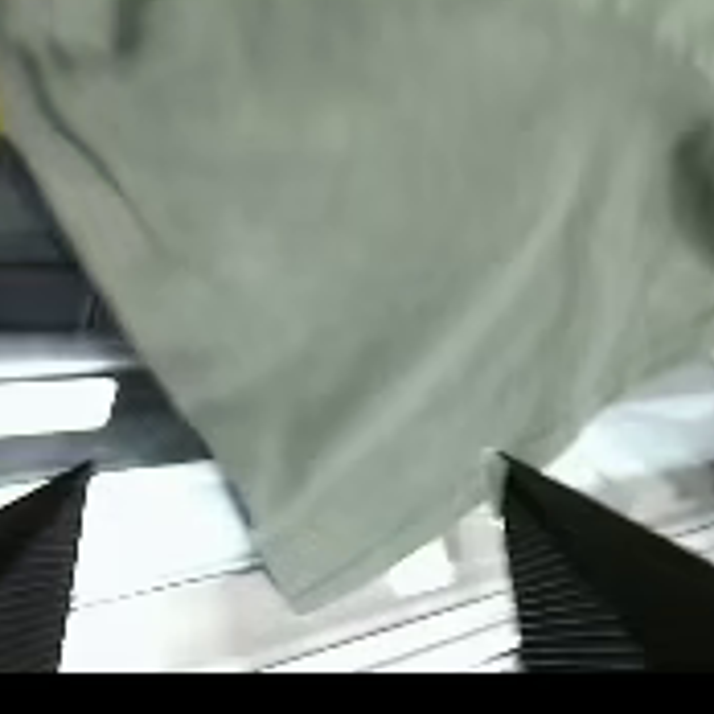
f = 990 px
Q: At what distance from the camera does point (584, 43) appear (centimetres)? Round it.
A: roughly 29 centimetres
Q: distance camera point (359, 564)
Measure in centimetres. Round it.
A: roughly 38 centimetres
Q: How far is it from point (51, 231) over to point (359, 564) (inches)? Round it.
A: roughly 8 inches
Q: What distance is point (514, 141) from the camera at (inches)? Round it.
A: roughly 12 inches
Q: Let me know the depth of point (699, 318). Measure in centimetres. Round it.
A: roughly 42 centimetres
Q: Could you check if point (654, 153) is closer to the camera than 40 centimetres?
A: yes
